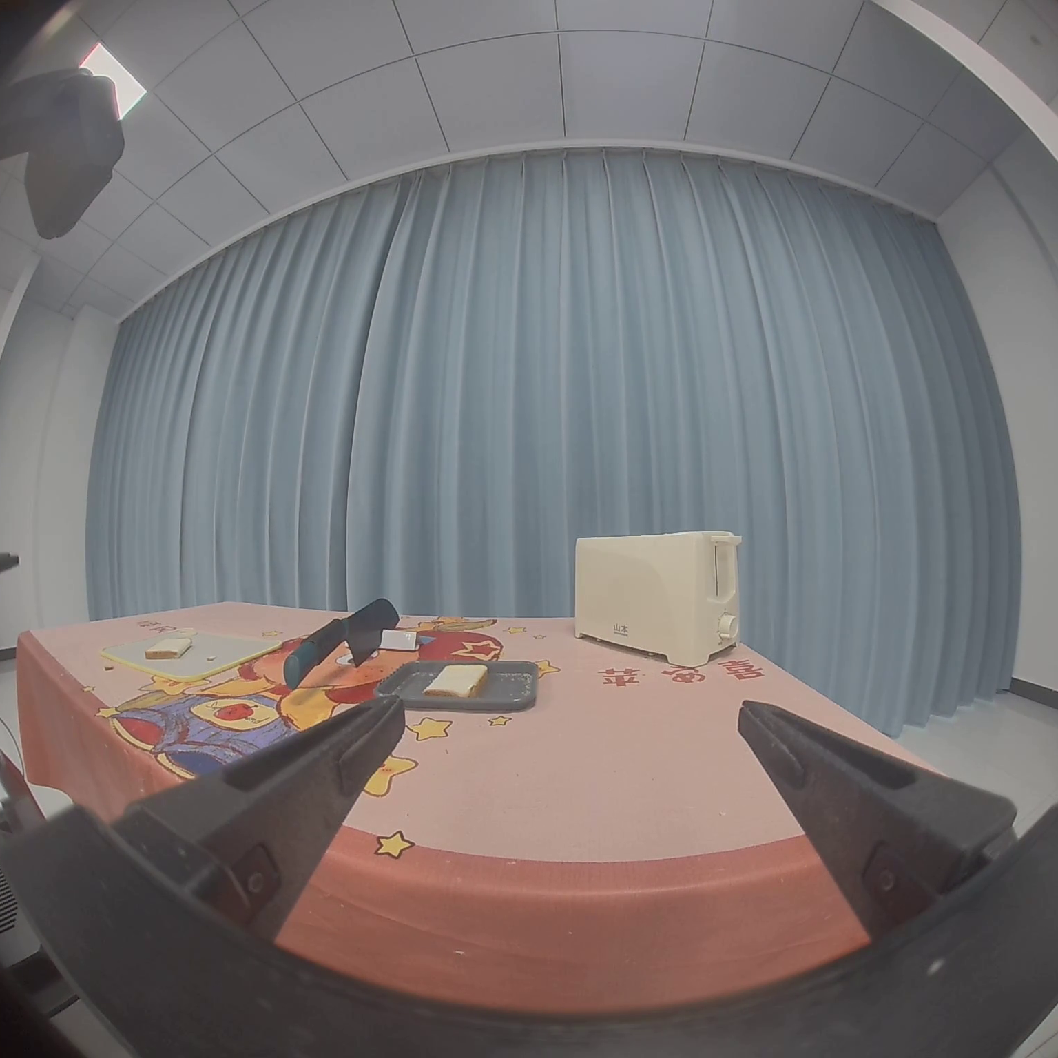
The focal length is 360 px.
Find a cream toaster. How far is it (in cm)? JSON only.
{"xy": [664, 593], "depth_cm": 41.9}
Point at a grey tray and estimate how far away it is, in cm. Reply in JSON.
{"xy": [512, 681], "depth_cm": 35.7}
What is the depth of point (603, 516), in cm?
119.2
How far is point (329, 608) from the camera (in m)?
1.183
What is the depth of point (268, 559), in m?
1.234
